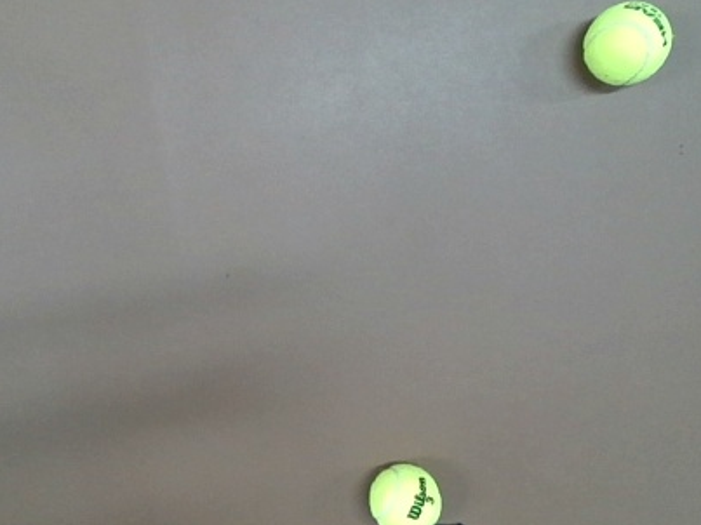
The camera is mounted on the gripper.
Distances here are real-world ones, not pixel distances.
Prompt: What's the straight distance from pixel (230, 517) over to pixel (679, 122)?
Response: Roughly 57.0 centimetres.

Prompt: i need the depth for pixel (25, 310)
Response: Maybe 62.5 centimetres.

Prompt: What distance separates pixel (420, 524) from the camera?
Response: Roughly 62.0 centimetres.

Prompt: What's the z-distance of pixel (230, 318) from the camera?
Response: 64.0 centimetres, roughly.

Prompt: how far away is pixel (456, 226) from the camera in this shot
Response: The camera is 64.3 centimetres from pixel (456, 226).

Prompt: What's the camera depth reading for pixel (39, 129)?
Response: That's 60.1 centimetres.

